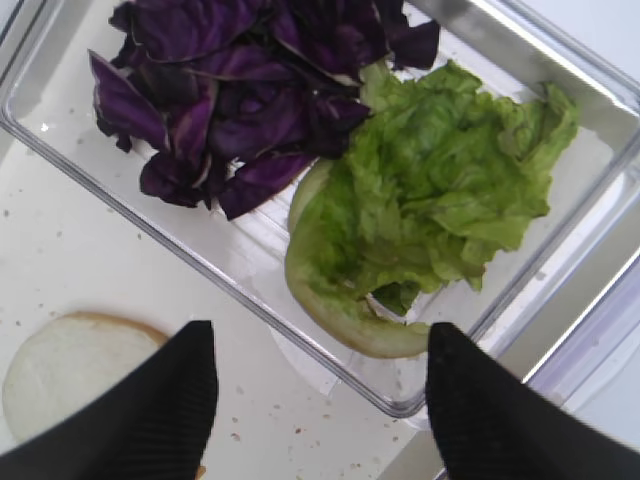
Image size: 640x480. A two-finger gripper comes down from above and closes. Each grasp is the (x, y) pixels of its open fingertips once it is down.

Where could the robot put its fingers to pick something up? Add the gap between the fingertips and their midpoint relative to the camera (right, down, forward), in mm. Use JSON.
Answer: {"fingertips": [[370, 342], [379, 418]], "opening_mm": 34, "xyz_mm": [22, 66, 206]}

